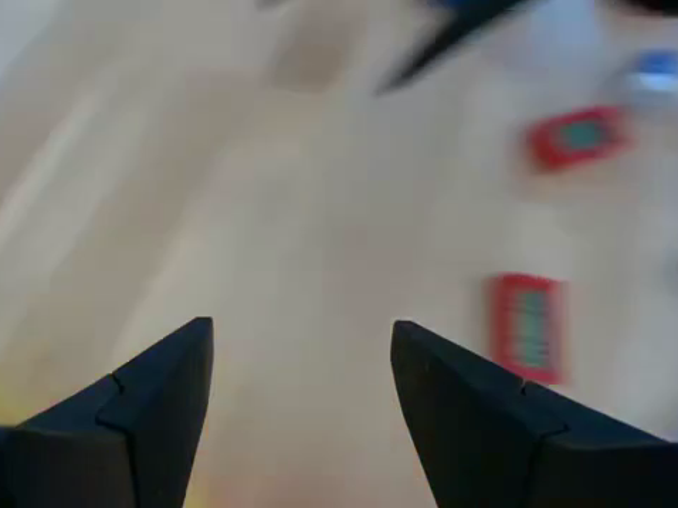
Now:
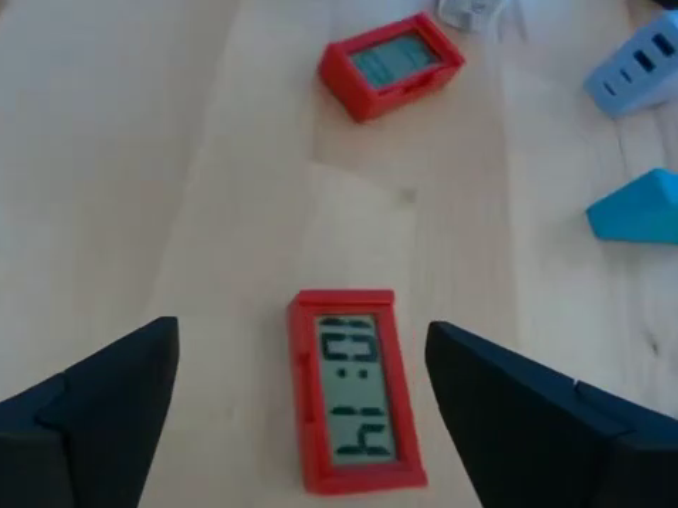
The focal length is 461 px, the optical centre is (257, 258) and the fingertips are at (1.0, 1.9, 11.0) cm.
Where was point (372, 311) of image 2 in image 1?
[541, 290]
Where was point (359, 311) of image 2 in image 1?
[533, 289]
